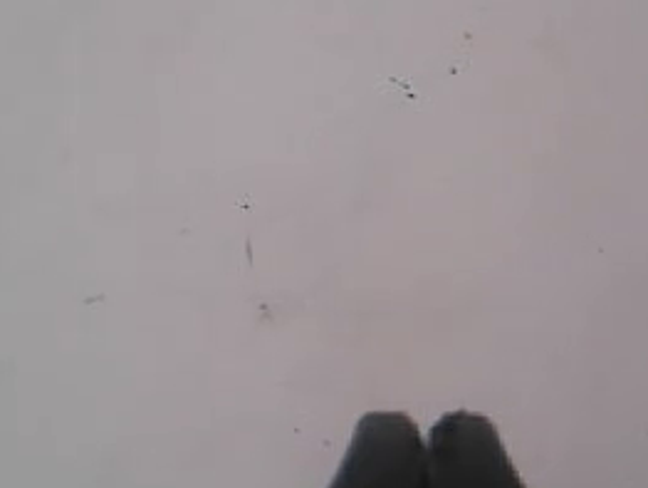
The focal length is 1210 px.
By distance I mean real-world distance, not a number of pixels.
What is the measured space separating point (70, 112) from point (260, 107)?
46 mm

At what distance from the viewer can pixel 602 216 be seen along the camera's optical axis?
303 mm

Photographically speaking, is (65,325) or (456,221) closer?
(65,325)

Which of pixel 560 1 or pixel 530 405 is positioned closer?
pixel 530 405

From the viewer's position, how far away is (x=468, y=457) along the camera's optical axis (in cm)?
10.5

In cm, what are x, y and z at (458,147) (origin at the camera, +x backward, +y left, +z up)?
(-31.0, -3.5, 2.5)

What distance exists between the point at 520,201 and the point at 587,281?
0.027m

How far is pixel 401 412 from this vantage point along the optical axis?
259mm

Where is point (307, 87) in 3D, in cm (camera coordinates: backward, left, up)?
(-31.5, 0.4, 4.0)

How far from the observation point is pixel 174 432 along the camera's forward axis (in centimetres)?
25.0

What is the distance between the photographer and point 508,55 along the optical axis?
33.4cm

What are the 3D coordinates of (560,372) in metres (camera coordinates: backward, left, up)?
(-0.272, -0.053, -0.029)

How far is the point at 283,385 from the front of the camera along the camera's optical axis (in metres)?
0.260

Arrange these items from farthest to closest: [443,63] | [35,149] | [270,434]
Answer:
[443,63] > [35,149] > [270,434]

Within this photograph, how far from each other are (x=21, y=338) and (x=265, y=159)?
0.241ft

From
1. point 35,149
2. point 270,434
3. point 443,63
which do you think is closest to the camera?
point 270,434

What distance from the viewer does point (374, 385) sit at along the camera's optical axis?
0.264 metres

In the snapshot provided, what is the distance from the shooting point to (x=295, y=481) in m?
0.247

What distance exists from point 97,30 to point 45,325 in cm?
9.1

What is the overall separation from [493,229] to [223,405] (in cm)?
8.2

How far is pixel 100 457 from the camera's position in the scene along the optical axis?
24.5 cm

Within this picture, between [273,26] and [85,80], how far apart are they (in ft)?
0.175
